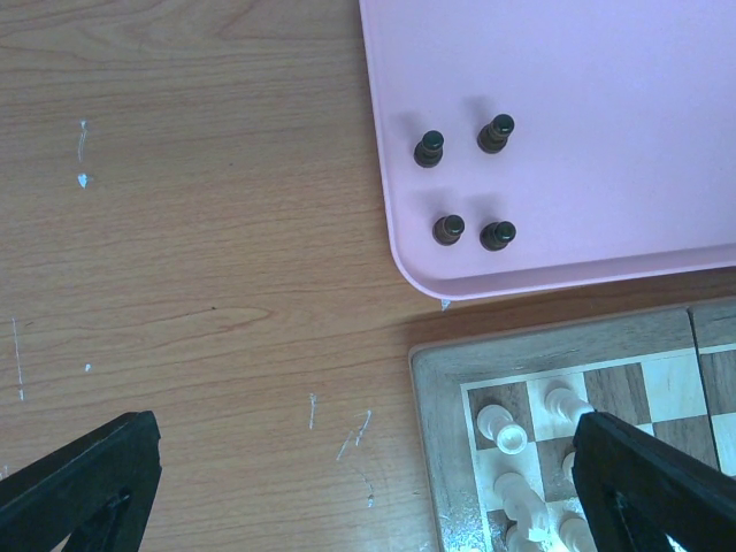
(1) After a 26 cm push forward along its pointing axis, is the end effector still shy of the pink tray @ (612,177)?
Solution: nope
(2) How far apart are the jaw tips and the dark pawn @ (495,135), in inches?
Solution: The fingertips are 7.4 in from the dark pawn @ (495,135).
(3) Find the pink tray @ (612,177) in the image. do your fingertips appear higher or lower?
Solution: In the image, the fingertips appear lower than the pink tray @ (612,177).
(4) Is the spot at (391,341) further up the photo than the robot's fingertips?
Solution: Yep.
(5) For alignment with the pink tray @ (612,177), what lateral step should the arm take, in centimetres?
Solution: Close to 13.9 cm right.
